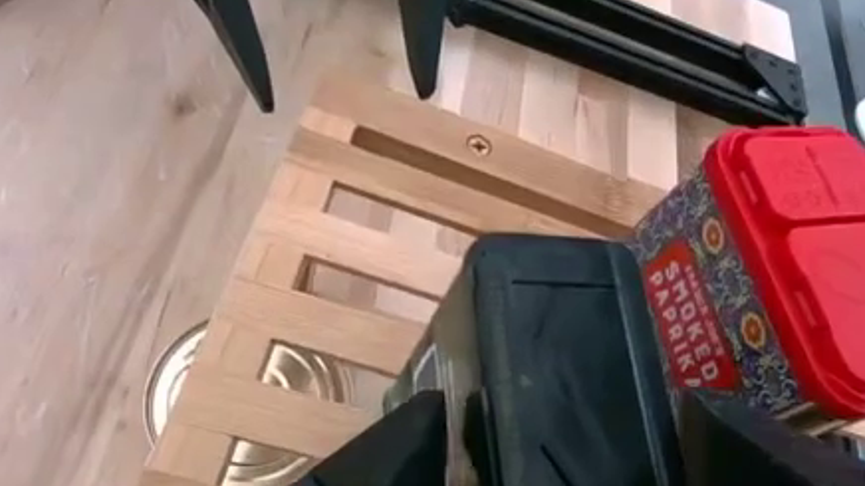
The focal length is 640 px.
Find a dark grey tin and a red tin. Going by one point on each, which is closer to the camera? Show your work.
Dark grey tin: at (562, 415), depth: about 9.7 cm
Red tin: at (802, 284), depth: about 12.3 cm
Compare the depths: 9.7 < 12.3
Closer: dark grey tin
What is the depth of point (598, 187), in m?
0.217
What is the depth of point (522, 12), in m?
0.486
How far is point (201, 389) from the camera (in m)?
0.144
